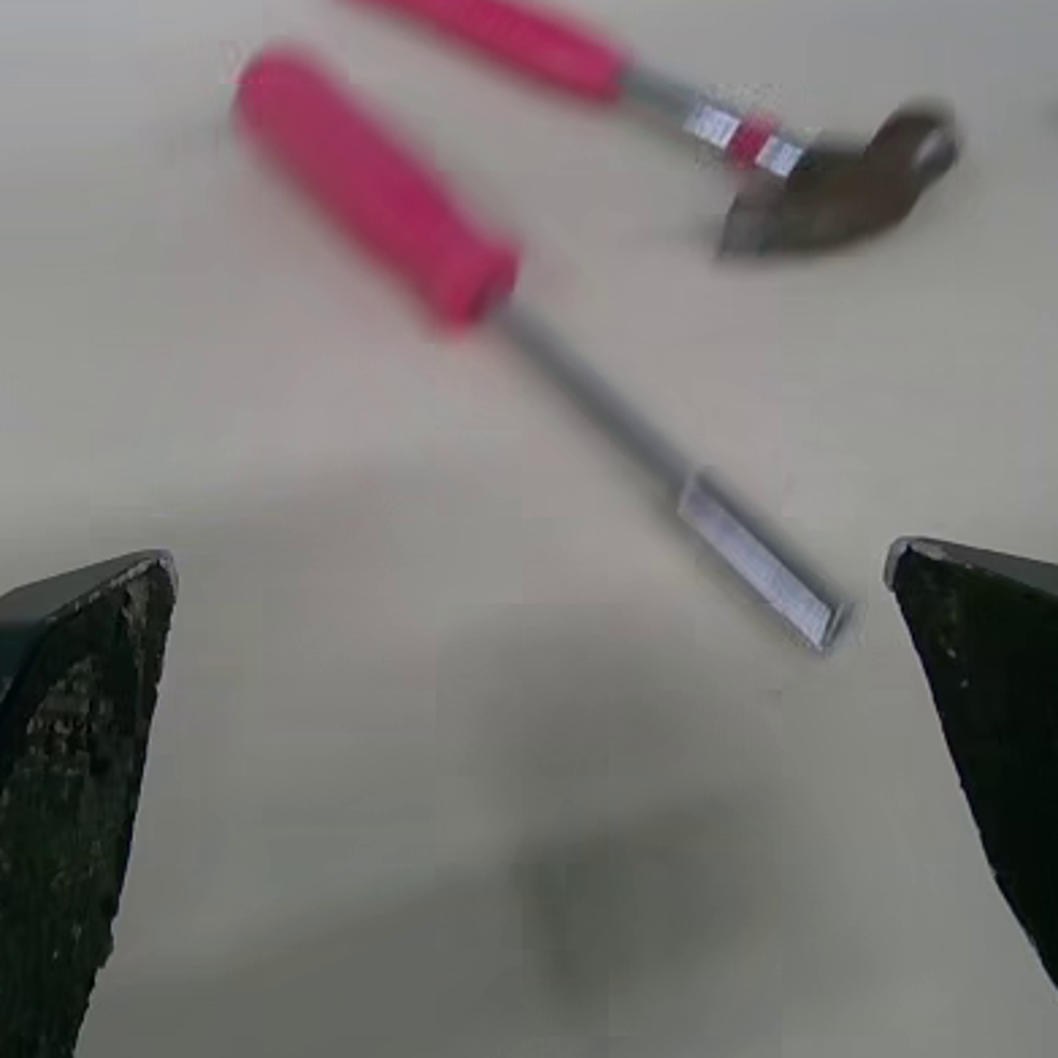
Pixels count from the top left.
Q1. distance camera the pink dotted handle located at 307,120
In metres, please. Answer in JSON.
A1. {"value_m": 0.210}

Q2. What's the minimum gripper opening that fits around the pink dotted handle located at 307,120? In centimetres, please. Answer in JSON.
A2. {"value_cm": 1.9}

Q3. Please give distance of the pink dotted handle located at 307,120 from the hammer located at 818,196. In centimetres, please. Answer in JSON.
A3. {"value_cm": 10.6}

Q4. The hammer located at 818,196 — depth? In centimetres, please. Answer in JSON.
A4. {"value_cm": 21.9}

